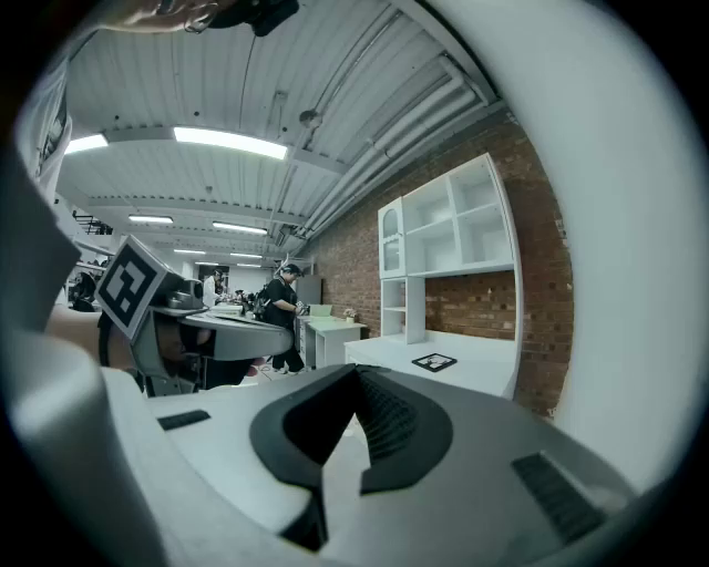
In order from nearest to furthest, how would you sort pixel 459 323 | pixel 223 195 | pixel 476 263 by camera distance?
pixel 476 263 → pixel 459 323 → pixel 223 195

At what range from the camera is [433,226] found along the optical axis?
106.8 cm

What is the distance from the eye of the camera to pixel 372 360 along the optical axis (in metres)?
0.948

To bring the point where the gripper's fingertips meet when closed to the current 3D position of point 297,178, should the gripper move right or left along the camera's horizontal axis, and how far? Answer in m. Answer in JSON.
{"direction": "left", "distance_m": 0.891}

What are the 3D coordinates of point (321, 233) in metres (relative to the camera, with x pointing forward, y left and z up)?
(3.610, 0.694, 1.033)

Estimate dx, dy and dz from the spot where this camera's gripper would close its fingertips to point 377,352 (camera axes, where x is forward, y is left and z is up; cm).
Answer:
(93.1, -16.5, -42.6)

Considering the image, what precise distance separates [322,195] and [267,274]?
2.972 metres

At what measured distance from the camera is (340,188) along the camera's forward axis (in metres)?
2.102

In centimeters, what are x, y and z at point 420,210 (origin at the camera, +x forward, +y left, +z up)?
(139.4, -60.9, 62.2)

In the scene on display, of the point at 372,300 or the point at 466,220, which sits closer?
the point at 466,220

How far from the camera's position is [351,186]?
82.61 inches

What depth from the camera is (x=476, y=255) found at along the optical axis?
97.8cm

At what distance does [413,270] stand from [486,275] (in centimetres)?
54.3

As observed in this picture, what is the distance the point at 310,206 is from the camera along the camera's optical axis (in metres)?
3.270

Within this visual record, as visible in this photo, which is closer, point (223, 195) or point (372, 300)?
point (372, 300)

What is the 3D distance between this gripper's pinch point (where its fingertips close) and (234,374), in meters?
0.147

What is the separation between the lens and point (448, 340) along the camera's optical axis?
1.121 m

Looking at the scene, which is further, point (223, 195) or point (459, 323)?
point (223, 195)

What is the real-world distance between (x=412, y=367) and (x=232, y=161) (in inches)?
124.19

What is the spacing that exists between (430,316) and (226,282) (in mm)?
4963

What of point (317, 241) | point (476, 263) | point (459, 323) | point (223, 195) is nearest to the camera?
point (476, 263)

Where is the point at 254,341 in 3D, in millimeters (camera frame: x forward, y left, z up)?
(128, 86, -54)

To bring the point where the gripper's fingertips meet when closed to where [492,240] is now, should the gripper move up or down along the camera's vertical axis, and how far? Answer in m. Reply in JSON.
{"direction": "up", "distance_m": 0.307}

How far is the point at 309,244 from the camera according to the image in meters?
4.234

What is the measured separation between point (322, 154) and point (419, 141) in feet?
4.154

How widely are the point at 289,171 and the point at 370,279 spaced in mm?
2004

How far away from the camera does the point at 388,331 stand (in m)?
1.447
